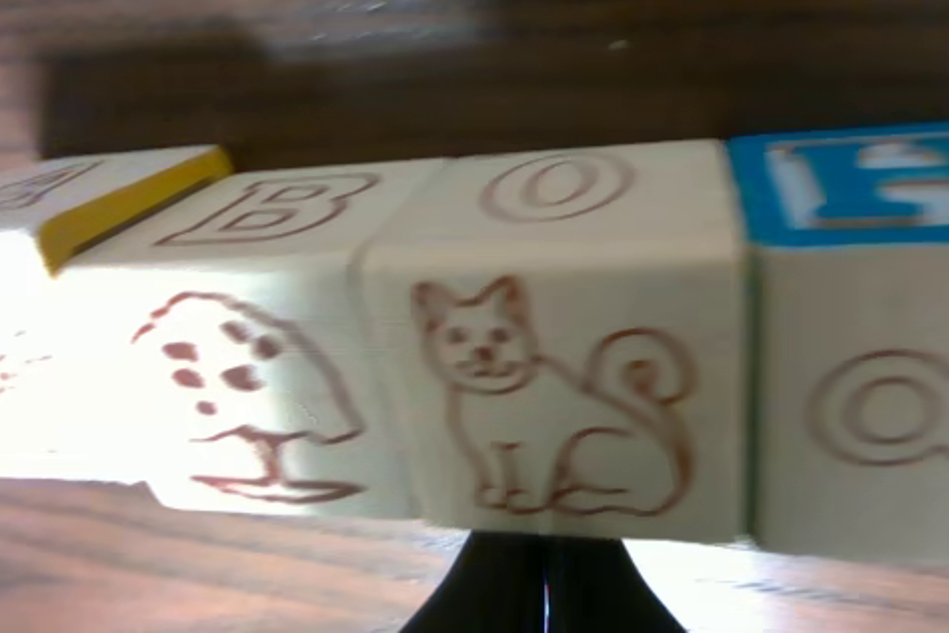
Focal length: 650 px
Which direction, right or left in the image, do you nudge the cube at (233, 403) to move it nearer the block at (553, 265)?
Right.
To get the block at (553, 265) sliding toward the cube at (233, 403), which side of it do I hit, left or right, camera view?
Right.
